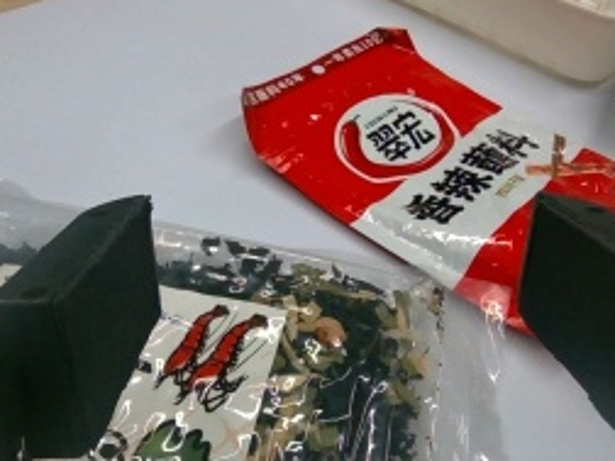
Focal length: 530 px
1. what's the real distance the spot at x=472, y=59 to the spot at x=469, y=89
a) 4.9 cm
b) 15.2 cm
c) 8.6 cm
a
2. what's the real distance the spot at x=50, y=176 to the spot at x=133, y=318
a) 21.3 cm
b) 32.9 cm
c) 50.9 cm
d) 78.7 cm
a
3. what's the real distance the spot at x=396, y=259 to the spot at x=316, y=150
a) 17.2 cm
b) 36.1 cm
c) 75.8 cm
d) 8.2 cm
d
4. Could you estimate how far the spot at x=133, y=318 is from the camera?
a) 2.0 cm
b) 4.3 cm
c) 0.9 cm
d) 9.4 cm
d
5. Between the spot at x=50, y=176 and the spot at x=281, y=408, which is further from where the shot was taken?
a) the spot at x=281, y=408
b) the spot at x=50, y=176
b
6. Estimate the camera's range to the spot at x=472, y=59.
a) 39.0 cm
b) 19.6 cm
a
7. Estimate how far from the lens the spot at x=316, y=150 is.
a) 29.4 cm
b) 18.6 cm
a
